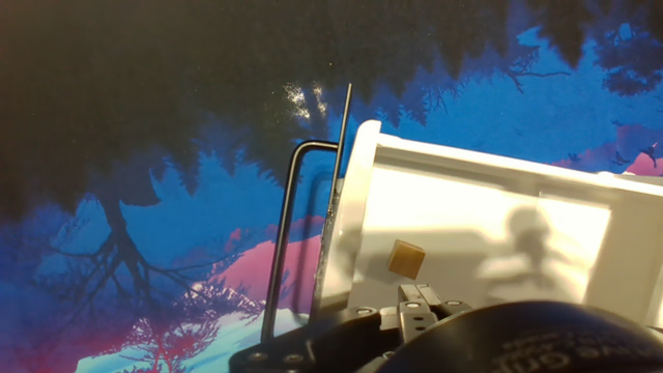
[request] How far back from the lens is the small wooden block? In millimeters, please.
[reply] 314
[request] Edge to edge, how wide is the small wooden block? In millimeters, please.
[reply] 20
